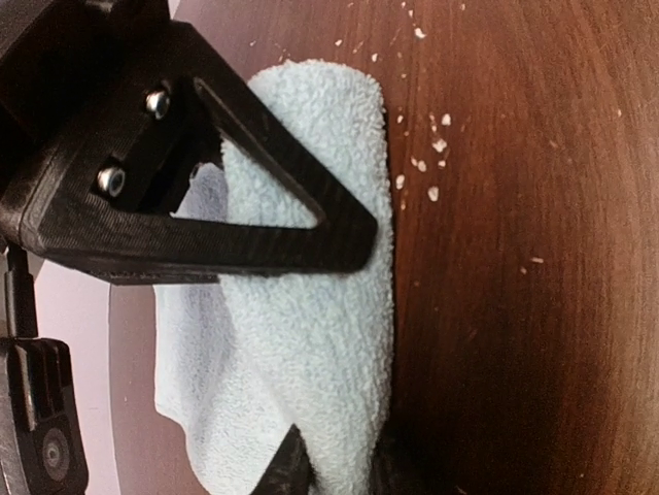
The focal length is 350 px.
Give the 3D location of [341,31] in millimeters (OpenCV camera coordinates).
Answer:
(1, -103, 135)

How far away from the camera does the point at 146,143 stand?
6.6 cm

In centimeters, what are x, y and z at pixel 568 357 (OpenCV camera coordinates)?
(5.2, 2.3, 6.5)

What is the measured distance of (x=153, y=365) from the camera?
0.909 ft

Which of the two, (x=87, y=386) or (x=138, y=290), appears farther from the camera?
(x=87, y=386)

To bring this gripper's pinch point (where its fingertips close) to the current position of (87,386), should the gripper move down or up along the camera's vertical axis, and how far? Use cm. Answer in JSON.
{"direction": "down", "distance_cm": 17.7}

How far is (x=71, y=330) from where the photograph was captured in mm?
469

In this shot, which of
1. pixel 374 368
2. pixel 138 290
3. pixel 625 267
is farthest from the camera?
pixel 138 290

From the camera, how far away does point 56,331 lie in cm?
45.0

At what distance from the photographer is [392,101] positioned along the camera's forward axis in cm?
11.0

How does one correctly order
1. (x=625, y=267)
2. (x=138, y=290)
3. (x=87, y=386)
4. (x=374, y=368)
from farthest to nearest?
1. (x=87, y=386)
2. (x=138, y=290)
3. (x=374, y=368)
4. (x=625, y=267)

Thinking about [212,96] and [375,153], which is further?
[375,153]

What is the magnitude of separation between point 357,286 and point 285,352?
0.024 meters

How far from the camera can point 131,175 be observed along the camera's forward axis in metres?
0.065

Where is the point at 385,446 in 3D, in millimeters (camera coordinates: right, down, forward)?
(12, 46, 76)

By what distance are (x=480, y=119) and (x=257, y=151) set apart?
0.061m

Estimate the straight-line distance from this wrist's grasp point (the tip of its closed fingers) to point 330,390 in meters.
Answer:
0.027

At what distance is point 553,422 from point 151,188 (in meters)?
0.121

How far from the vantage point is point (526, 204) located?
3.00 inches

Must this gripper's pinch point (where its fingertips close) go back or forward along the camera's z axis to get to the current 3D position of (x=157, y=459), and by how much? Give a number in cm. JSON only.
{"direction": "forward", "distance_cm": 17.9}

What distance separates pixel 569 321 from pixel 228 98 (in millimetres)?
96

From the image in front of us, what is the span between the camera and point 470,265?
0.086m

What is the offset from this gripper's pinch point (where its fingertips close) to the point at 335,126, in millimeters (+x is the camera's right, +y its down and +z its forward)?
(-2, -90, 1)

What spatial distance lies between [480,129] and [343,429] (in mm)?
86

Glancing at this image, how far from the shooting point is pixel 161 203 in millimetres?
92

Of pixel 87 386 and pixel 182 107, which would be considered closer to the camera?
pixel 182 107

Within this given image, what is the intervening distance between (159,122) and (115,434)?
62.6 cm
